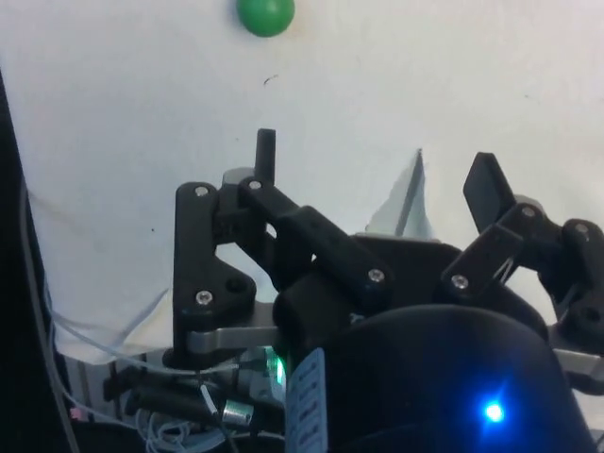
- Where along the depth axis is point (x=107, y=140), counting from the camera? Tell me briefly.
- About 21.2 inches.
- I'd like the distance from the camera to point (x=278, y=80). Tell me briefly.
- Point (x=278, y=80) sits about 19.6 inches away.
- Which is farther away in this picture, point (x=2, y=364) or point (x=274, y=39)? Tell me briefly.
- The more distant is point (x=2, y=364).
